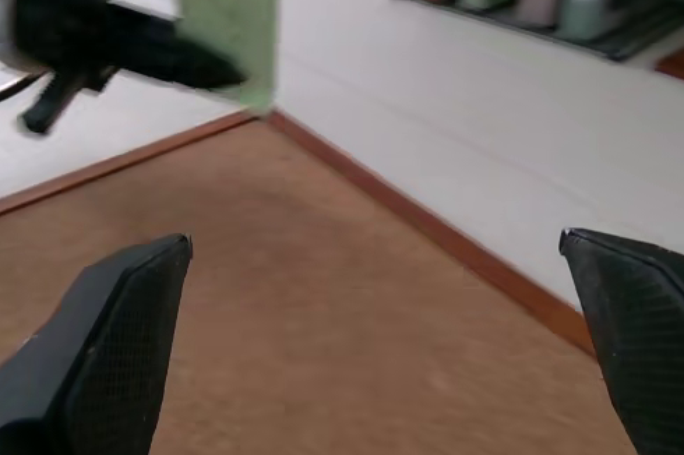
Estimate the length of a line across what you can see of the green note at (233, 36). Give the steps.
Physical size ≈ 4.4 cm
Edge pixels: (191, 36), (277, 36)
Apparent size = 277 - 191 = 86 px
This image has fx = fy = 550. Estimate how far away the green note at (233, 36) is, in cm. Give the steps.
Distance from the camera = focal length * physical size / apparent size = 550 * 4.4 / 86 = 28.1 cm
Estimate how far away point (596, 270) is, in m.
0.092
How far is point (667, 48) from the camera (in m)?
0.564
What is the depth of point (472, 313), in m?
0.265
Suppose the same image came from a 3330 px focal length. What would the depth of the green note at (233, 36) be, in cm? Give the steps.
Distance from the camera = focal length * physical size / apparent size = 3330 * 4.4 / 86 = 170.4 cm
